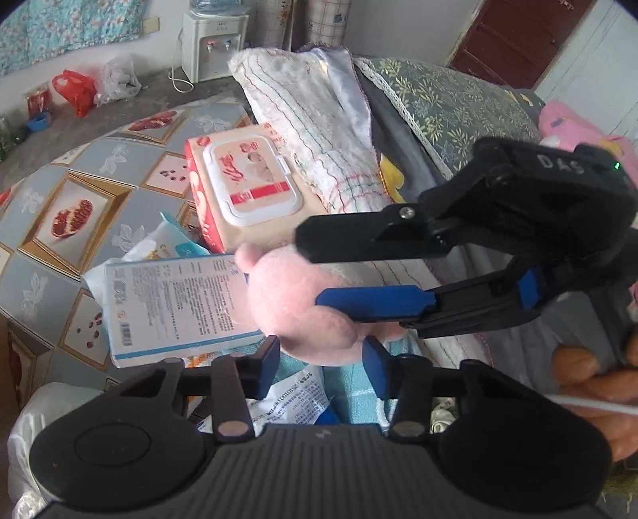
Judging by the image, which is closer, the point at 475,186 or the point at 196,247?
the point at 475,186

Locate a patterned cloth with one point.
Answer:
(60,248)

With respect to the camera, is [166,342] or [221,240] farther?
[221,240]

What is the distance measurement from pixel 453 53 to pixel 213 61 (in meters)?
2.157

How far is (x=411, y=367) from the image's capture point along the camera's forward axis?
0.095m

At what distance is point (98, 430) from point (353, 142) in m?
0.343

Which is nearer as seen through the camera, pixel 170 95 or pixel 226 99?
pixel 226 99

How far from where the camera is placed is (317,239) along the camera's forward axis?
109 mm

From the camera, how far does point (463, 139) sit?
0.400 metres

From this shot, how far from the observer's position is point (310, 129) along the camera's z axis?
11.66 inches

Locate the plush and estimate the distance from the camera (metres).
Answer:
(302, 303), 0.158 metres

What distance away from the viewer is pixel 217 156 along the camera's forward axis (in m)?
0.281

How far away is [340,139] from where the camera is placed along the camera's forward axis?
1.018 feet

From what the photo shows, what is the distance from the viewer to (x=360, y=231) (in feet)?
0.353

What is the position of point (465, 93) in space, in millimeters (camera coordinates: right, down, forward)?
(285, -359, 458)

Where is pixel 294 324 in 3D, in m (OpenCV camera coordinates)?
(-0.014, 0.026, 0.157)

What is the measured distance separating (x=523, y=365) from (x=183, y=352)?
345mm

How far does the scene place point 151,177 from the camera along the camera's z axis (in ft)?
1.031

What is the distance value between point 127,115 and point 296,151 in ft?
4.036
